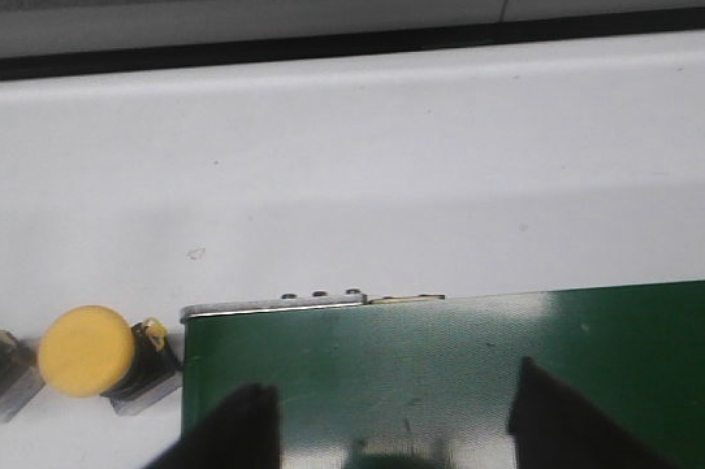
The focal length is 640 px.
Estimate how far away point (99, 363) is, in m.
0.263
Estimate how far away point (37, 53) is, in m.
0.378
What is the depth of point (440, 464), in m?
0.253
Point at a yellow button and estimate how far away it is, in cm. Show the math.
Pixel: (87, 348)
Edges: (56, 321), (116, 382)
Span in pixels = √((116 - 56)² + (382 - 321)²) = 86 px
Actual span ≈ 3.7 cm
Distance = focal length × actual span / span in pixels = 640 × 3.7 / 86 = 27.5 cm
